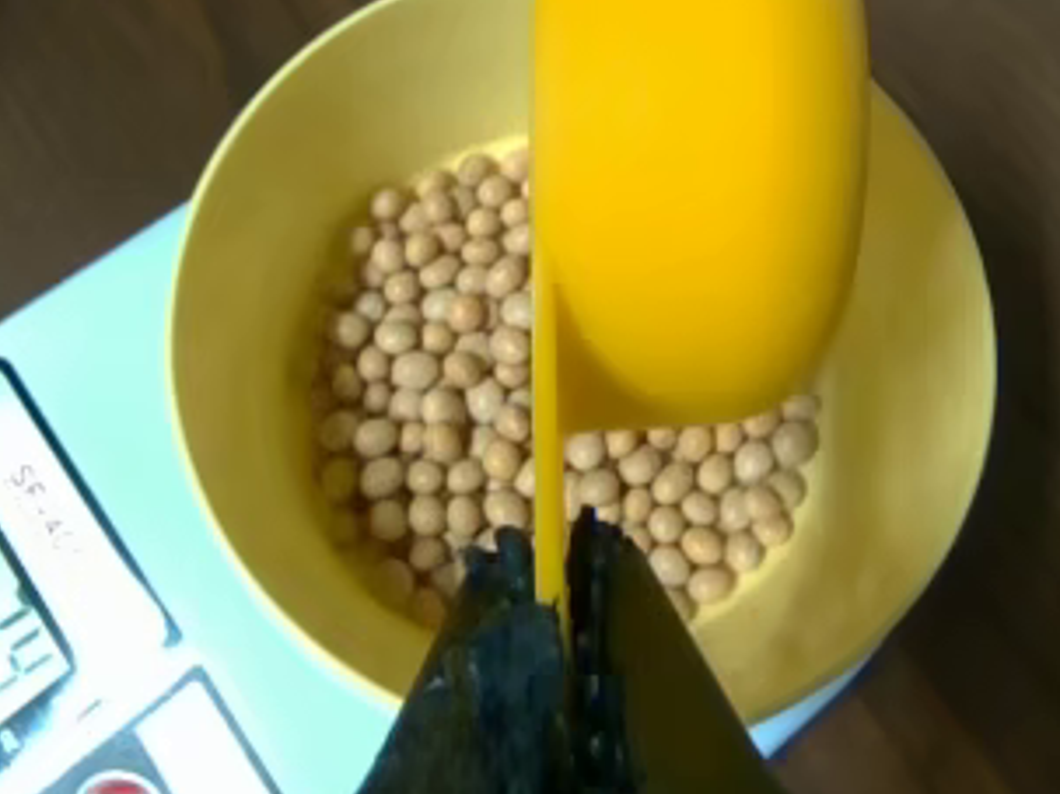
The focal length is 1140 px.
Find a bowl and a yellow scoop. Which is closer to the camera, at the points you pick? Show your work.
Bowl: pixel (400, 89), depth ≈ 19.3 cm
Yellow scoop: pixel (701, 47), depth ≈ 9.7 cm
Depths: 9.7 < 19.3
Answer: yellow scoop
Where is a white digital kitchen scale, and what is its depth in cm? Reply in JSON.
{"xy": [82, 711], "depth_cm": 19.9}
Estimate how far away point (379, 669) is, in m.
0.148
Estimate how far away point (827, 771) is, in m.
0.216
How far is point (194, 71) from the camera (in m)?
0.272
